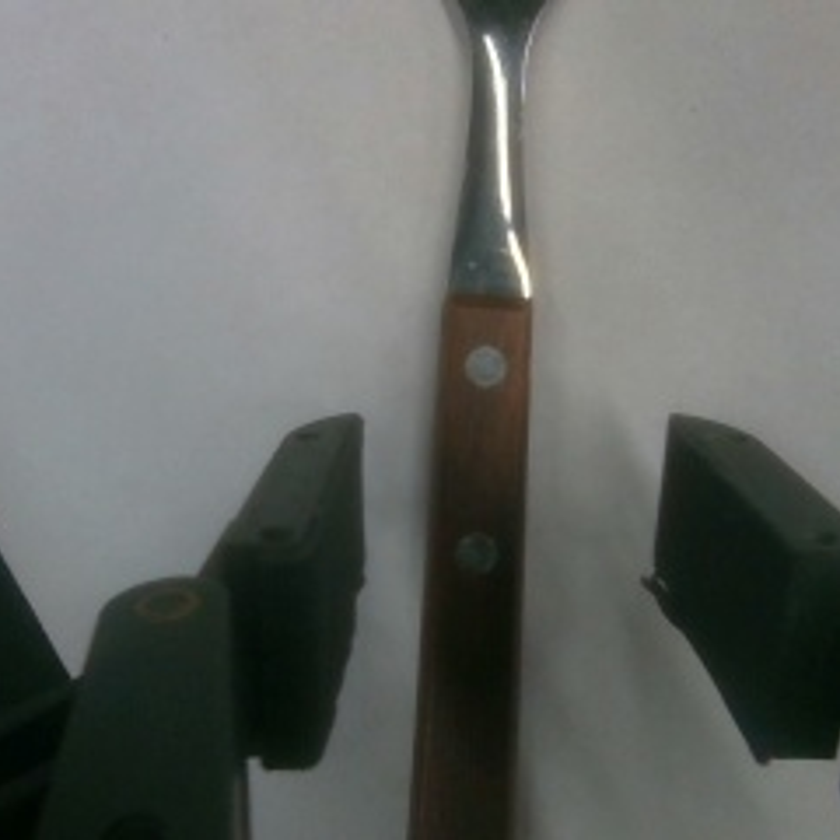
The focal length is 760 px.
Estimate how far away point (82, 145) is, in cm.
12.1
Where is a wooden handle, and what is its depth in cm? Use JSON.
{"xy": [477, 502], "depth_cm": 11.5}
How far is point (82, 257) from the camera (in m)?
0.122
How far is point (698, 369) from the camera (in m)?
0.121
